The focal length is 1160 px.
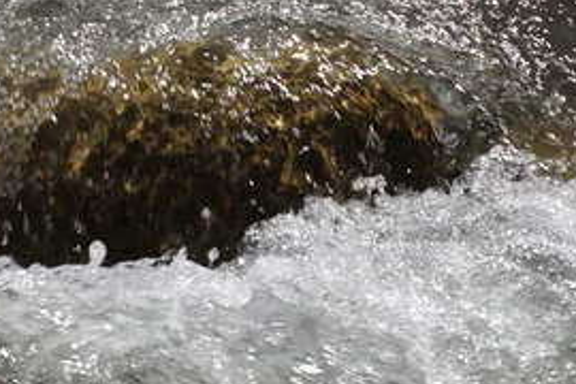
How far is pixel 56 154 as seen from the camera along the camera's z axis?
3956 millimetres

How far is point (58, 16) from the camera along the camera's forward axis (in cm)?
452

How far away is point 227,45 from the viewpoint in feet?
13.9

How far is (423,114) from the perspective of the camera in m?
4.19

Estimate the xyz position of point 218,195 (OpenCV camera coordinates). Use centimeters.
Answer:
(-23, 1, 391)

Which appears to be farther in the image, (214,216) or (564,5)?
(564,5)

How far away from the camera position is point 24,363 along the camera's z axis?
3.10m

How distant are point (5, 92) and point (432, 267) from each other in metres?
1.64

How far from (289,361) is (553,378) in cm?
73

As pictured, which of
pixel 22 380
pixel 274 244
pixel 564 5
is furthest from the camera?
pixel 564 5

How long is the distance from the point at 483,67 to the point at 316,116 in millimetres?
860

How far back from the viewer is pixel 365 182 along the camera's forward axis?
4.01 metres

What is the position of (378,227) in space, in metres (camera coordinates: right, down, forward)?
(0.30, 0.12, 3.90)

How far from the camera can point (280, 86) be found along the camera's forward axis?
4.08 m

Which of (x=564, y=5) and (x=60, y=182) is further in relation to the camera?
(x=564, y=5)

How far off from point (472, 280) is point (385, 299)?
302mm

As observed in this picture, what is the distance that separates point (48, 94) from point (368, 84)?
1.13 metres

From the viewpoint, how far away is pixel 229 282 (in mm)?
3635

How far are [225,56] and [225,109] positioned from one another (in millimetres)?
275

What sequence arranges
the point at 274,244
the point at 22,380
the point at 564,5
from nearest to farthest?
the point at 22,380
the point at 274,244
the point at 564,5

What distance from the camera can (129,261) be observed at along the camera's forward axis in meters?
3.86

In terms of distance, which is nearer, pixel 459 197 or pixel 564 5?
pixel 459 197

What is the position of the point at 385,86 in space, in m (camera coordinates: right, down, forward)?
(0.35, -0.38, 4.17)
